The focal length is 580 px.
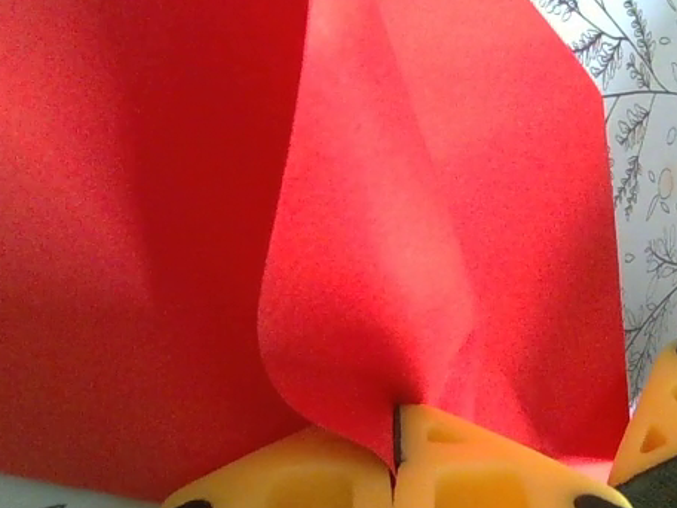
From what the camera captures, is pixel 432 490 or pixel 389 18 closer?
pixel 432 490

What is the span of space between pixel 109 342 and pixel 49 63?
0.103 feet

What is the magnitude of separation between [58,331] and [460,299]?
0.208 ft

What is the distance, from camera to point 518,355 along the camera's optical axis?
0.119m

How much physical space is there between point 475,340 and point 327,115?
0.178 ft

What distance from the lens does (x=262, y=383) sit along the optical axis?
82 mm

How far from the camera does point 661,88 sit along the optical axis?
0.489ft

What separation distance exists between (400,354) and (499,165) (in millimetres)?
42

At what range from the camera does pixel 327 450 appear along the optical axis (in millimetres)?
76

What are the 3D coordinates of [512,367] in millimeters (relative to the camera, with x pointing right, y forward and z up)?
(36, 119, -24)

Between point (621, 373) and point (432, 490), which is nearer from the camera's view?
point (432, 490)

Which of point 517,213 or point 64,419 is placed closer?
point 64,419

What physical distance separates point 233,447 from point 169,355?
0.016 meters

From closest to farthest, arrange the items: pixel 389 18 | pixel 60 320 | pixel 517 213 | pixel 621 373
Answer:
pixel 60 320, pixel 389 18, pixel 517 213, pixel 621 373

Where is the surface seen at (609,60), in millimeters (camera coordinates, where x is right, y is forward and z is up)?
(65, 131, 46)

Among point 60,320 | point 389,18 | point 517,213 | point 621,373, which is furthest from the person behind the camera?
point 621,373

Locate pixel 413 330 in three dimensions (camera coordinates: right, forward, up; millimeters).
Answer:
(12, 90, -12)

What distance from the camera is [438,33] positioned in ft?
0.312

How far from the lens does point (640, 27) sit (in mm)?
139

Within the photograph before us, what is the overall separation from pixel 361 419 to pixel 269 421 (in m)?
0.013

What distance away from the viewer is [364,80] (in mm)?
83

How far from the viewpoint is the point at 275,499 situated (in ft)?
0.232

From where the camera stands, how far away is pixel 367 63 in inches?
3.29
